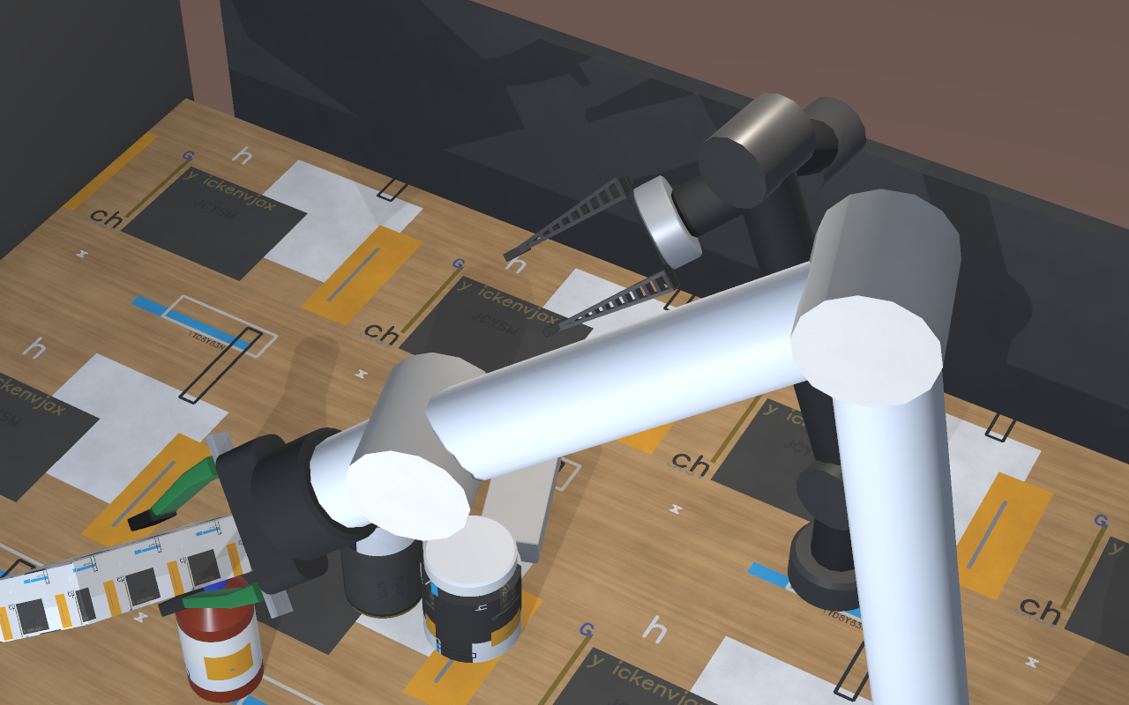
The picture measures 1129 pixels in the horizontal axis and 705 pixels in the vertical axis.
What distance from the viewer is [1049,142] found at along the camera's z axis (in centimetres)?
321.2

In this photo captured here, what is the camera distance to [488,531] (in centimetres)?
162.7

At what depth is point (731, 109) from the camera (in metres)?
1.926

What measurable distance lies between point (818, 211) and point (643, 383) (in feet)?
2.885

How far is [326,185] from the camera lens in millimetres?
2073

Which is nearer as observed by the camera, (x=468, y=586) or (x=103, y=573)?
(x=103, y=573)

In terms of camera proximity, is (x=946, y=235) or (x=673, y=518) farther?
(x=673, y=518)

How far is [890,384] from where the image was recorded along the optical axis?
3.398 ft

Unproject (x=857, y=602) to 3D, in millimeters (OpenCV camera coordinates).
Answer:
(238, 203, 1690)

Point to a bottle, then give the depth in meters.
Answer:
[221, 648], 1.581 meters

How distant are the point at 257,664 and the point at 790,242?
1.742ft

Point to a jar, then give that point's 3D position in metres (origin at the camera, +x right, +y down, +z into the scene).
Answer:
(472,591), at (-0.070, 0.183, 1.593)

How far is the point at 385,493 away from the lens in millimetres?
1205

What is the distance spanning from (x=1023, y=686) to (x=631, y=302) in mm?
444

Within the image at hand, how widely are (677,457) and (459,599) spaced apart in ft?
0.978

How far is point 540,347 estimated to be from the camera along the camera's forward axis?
75.32 inches

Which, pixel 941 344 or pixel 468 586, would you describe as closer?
pixel 941 344

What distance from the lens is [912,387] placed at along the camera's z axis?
1.033 meters

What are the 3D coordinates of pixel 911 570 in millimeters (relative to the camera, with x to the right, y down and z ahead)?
(191, 120, 1148)
